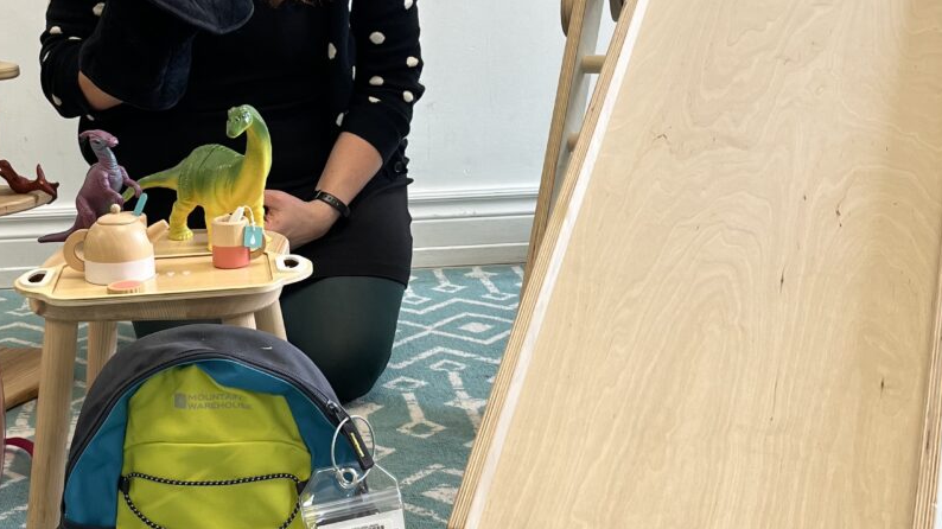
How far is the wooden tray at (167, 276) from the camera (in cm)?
114.1
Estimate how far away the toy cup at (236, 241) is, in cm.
117.5
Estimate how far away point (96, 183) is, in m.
1.262
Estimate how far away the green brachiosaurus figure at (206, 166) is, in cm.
126.7
